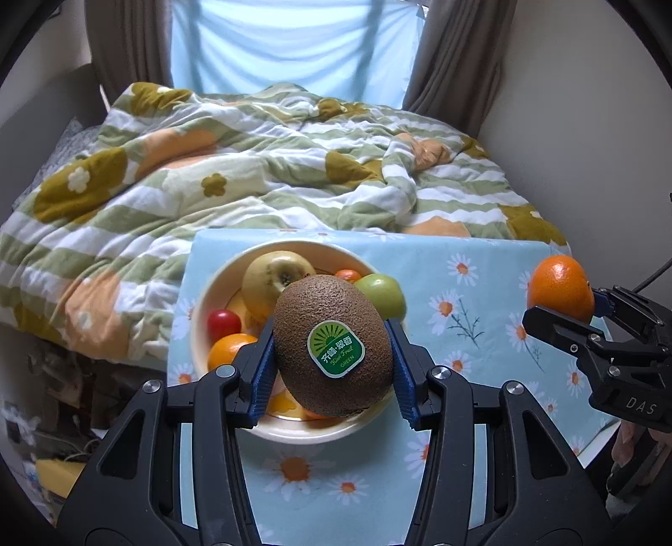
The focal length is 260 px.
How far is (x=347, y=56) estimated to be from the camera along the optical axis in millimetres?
1075

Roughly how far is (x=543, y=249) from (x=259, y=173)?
2.242 ft

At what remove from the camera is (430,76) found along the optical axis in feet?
3.46

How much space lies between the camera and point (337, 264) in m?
0.28

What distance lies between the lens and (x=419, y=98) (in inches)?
45.72

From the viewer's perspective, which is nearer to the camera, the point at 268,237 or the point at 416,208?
the point at 268,237

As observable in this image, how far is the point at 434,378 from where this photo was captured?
74 millimetres

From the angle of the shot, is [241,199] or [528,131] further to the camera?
[528,131]

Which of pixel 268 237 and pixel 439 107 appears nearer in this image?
pixel 268 237

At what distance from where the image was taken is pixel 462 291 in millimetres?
311

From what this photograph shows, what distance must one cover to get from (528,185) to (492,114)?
1.536 feet

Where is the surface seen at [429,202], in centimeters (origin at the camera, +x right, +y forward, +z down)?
(27.8, 71.4, -16.0)

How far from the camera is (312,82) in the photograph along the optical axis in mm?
1170

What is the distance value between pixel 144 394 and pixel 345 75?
1.51 m

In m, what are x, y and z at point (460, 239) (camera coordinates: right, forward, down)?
(0.200, 0.380, -0.028)

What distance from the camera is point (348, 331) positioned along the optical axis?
0.302ft

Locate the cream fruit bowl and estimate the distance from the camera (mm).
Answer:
(201, 303), 216 mm

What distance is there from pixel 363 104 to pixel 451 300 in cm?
105.9

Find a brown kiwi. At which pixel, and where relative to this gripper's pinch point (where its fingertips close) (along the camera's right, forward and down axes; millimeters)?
[333, 331], offset (0, -39, -8)
